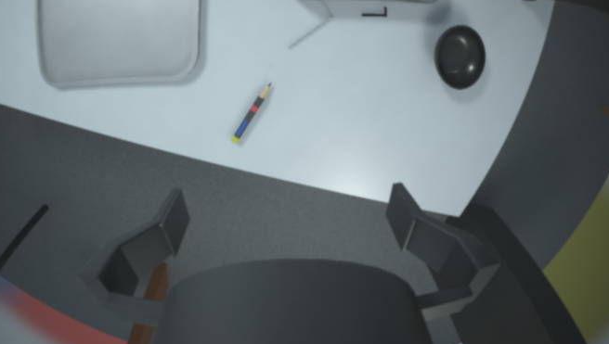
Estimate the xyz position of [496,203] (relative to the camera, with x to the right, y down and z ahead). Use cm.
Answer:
(154.8, 27.5, 175.6)

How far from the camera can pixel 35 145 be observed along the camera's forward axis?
3.775ft

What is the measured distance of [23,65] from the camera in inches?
10.23

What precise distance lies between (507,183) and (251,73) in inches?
83.88

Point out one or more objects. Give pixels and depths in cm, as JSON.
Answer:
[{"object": "pencil", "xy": [250, 115], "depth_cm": 36.1}, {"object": "hex key", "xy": [316, 27], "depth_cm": 31.1}, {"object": "bowl", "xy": [459, 57], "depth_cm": 34.1}, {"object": "tray", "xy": [118, 6], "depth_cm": 25.6}]

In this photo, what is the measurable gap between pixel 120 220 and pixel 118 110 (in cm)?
160.2

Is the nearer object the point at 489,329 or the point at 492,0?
the point at 492,0

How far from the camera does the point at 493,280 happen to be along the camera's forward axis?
1.200 m

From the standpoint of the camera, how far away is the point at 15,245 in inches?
39.74

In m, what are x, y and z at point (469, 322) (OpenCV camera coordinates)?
(1.029, 0.935, 1.250)

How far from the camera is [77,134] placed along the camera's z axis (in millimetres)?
1168

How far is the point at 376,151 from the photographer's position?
42.1cm

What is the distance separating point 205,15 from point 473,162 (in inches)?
20.83

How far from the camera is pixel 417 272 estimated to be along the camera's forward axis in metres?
2.073

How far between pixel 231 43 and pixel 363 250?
1.758 m

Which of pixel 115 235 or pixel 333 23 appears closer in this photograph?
pixel 333 23

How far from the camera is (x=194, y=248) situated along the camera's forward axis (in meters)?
1.693
